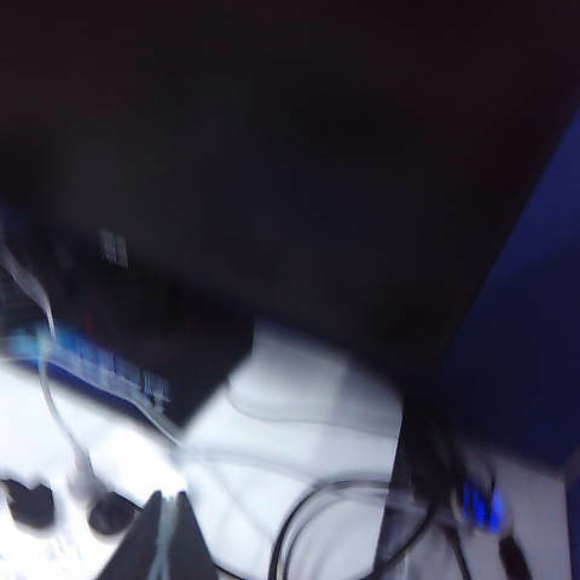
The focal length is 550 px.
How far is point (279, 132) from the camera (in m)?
0.391
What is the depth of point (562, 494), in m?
0.632
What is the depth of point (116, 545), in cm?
43.1
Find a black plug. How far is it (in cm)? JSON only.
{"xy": [32, 506], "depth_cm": 42.6}
